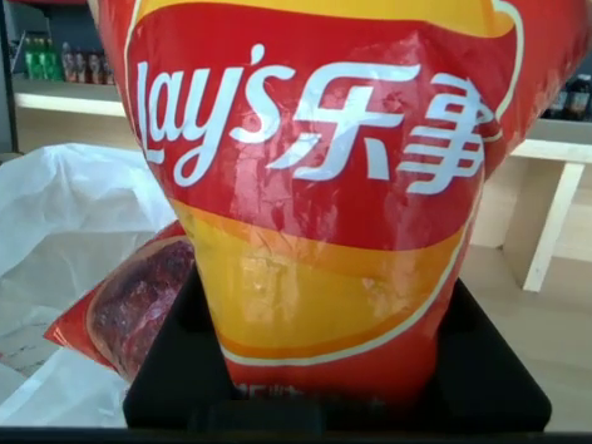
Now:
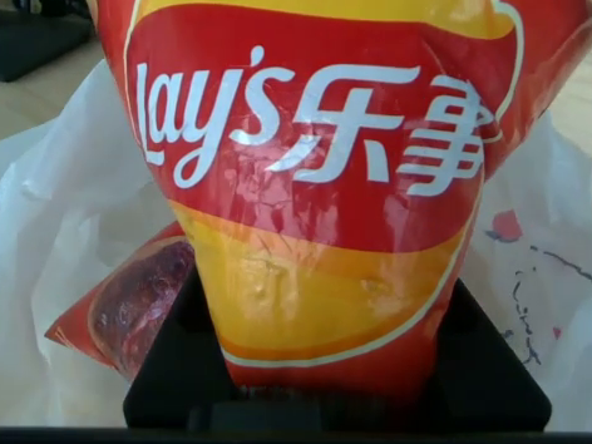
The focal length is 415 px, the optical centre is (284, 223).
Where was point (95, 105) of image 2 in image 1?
out of view
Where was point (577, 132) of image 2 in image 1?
hidden
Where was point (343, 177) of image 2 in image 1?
moved
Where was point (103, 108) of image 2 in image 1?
out of view
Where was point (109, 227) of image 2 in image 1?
out of view
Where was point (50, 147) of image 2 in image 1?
out of view
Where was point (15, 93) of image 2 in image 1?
out of view
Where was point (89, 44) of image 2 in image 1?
out of view
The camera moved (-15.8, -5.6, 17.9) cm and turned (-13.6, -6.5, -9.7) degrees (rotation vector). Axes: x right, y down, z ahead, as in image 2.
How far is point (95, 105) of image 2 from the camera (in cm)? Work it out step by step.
Match in image 1: out of view, so can't triangulate
Estimated depth ≈ 16.7 cm
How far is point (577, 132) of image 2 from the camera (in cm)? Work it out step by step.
Match in image 1: hidden, so can't triangulate
Estimated depth ≈ 41.0 cm
